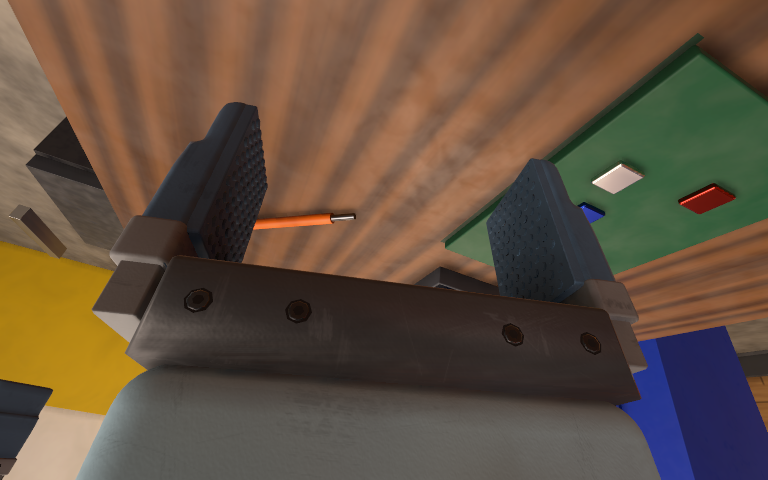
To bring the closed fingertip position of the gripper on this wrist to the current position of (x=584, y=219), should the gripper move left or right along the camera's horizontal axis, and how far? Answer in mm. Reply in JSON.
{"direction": "right", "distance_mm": 60}

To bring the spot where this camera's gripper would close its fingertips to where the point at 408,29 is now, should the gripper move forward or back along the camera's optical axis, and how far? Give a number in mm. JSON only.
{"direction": "forward", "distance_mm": 92}

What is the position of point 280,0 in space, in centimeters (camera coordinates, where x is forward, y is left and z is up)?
(21.8, 6.8, 15.6)

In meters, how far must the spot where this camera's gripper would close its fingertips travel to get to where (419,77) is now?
0.154

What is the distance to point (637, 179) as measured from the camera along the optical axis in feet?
0.905

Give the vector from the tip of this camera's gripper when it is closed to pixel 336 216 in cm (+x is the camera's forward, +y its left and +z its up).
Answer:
(27.7, 6.0, 0.3)

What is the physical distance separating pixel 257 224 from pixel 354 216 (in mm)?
139

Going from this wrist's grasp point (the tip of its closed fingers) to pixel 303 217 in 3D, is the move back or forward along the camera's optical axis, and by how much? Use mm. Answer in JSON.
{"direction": "forward", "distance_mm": 290}

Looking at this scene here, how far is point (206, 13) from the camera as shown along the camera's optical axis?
0.232 meters

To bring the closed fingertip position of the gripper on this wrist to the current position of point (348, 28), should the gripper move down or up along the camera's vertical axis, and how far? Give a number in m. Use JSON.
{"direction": "up", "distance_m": 0.118}

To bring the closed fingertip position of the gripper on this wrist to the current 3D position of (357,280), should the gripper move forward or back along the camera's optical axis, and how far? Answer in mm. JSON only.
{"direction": "back", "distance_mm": 60}

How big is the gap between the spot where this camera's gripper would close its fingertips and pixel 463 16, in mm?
148

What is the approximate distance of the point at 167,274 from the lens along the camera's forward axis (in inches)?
2.43

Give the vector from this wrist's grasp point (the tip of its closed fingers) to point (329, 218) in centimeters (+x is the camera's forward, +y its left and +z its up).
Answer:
(27.6, 6.9, 0.0)

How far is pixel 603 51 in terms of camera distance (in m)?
0.215

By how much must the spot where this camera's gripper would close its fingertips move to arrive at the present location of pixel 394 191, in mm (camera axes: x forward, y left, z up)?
(233, -9, 27)

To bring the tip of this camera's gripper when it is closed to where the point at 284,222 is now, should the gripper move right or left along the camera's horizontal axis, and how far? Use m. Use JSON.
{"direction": "left", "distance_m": 0.130}

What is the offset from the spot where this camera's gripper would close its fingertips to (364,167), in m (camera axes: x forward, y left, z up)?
(0.208, 0.022, 0.048)
